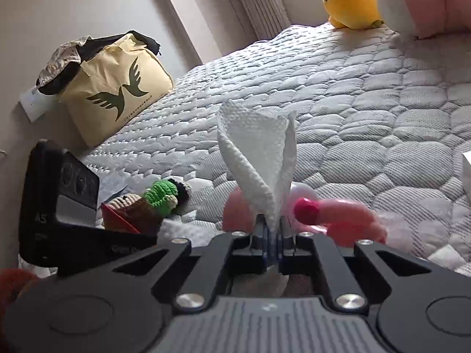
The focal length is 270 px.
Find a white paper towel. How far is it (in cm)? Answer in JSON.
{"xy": [256, 143], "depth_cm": 15.2}
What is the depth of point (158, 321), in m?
0.047
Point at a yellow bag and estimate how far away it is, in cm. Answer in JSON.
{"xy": [123, 80], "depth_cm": 102.4}
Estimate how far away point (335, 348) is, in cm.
4.3
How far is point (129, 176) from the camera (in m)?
0.525
